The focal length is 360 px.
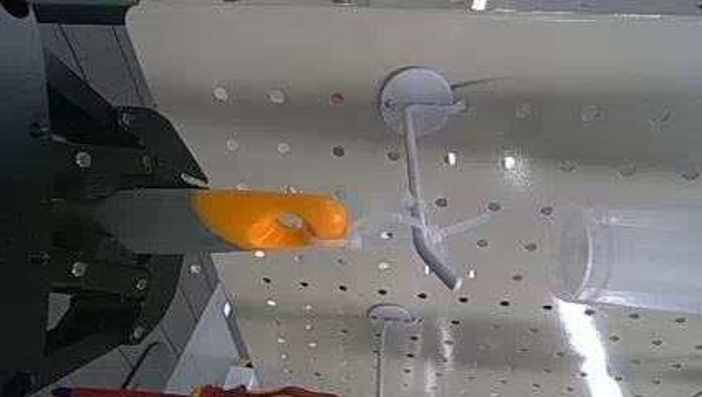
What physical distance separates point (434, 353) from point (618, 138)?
0.716 ft

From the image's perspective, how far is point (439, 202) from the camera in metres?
0.203

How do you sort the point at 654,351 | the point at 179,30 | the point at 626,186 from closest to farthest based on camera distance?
the point at 179,30, the point at 626,186, the point at 654,351

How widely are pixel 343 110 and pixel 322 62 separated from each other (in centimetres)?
2.5

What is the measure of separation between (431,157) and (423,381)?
0.251 m

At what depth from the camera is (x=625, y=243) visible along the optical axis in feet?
0.302

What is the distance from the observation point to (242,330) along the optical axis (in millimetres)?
321

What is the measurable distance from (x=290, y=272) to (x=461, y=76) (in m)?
0.173

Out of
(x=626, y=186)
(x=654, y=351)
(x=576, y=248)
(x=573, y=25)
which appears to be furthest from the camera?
(x=654, y=351)

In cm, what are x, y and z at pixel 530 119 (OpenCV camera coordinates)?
(8.3, -3.9, 16.7)

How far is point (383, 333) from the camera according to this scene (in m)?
0.276

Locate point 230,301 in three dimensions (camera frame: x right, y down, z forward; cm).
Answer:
(-10.0, 8.2, 29.4)

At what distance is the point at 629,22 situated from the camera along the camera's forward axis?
138mm

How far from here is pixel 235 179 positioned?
211mm

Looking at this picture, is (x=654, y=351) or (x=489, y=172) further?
(x=654, y=351)

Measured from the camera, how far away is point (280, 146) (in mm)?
193

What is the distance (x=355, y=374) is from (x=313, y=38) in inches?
12.13

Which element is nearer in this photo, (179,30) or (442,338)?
(179,30)

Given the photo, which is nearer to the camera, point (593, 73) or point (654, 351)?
point (593, 73)

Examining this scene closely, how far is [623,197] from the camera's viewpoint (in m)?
0.186

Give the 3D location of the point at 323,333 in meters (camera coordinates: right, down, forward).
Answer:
(-0.025, 0.112, 0.307)

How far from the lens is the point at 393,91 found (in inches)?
6.43

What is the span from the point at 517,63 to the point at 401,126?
56mm
